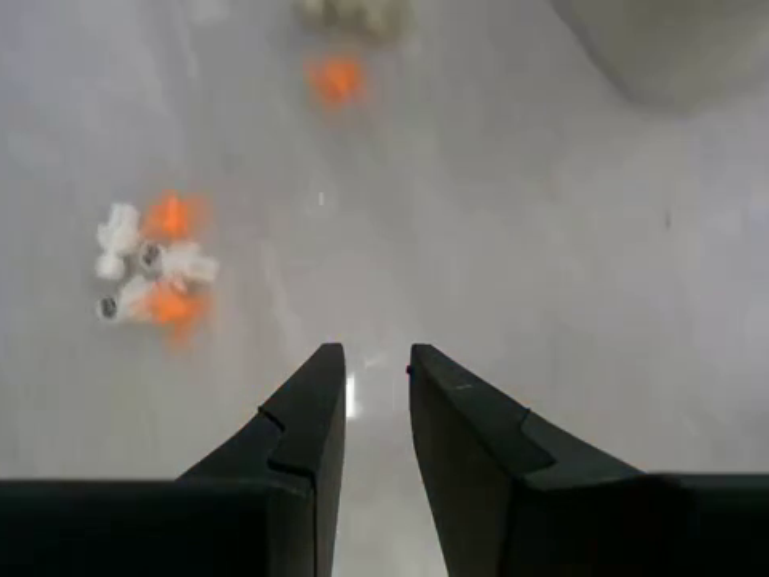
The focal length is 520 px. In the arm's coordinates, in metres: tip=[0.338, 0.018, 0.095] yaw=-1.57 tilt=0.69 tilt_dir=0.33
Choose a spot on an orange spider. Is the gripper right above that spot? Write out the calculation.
Orange spider: pixel (175, 213)
Where the gripper would land: (431, 403)
Gap right in the image: about -0.110 m
Gap up in the image: about 0.085 m
Image right, in the arm's axes = (cos(yaw), sin(yaw)) = (cos(-1.57), sin(-1.57)) = (0.001, -1.000)
Image up, in the arm's axes = (-sin(yaw), cos(yaw)) = (1.000, 0.001)
Move = gap right * image right + gap up * image up = -0.110 * (0.001, -1.000) + 0.085 * (1.000, 0.001) = (0.085, 0.110) m
New position = tip + move = (0.338, 0.018) + (0.085, 0.110) = (0.423, 0.128) m
Distance to move = sqrt(0.085^2 + 0.110^2) = 0.139 m
Lined up (within 0.02 m)? 0.139 >= 0.02, so no
